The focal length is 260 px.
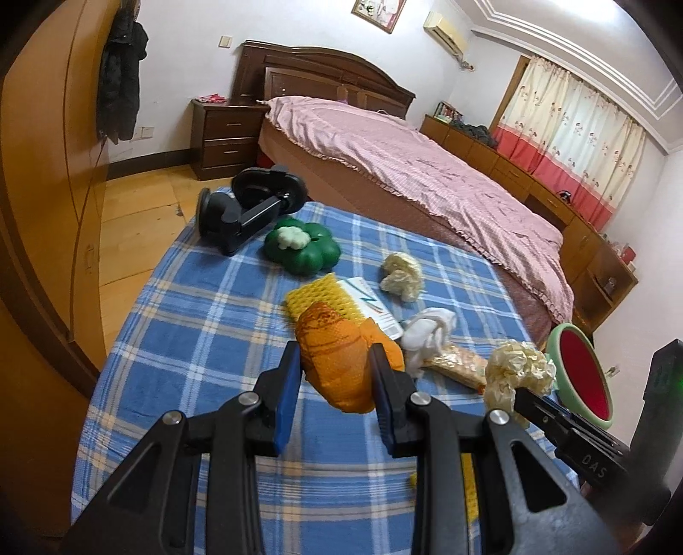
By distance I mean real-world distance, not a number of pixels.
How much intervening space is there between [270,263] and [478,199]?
1.265m

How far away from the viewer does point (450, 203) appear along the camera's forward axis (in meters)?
0.926

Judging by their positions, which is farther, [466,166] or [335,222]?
[466,166]

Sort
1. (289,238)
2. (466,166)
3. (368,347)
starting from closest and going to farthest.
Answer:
(368,347), (289,238), (466,166)

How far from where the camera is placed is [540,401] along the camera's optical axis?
0.434ft

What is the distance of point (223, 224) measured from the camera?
258 millimetres

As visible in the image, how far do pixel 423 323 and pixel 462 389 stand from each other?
0.102m

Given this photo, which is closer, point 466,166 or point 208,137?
point 208,137

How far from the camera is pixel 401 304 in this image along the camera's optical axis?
323 mm

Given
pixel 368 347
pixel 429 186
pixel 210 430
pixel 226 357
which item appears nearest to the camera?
pixel 210 430

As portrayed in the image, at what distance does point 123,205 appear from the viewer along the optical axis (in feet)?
3.537

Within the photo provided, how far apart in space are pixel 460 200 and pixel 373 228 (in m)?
0.701

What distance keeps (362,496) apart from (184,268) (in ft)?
0.930

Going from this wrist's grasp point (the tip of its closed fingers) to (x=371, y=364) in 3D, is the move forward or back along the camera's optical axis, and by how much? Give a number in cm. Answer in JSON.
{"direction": "back", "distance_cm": 2.8}

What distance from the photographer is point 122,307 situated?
710 millimetres

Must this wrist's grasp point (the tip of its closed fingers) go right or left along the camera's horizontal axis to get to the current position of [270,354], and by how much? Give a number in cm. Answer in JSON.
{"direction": "left", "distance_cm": 6.1}

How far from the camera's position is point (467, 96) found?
269.1 cm

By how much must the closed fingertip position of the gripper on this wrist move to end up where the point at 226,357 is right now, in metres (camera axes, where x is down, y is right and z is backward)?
(0.031, -0.098, -0.076)

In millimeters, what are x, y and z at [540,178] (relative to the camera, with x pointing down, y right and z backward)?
(-1272, 2468, -2314)

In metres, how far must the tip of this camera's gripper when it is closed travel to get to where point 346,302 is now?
0.126

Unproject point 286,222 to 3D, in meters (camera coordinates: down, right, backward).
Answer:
(-0.079, -0.069, -0.334)

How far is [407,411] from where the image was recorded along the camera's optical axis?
7.3 centimetres

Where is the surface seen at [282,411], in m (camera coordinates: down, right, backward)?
(0.040, -0.017, -0.073)

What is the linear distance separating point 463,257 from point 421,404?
47.6 cm

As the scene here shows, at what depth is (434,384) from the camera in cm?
25.0

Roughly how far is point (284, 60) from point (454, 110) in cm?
254.7
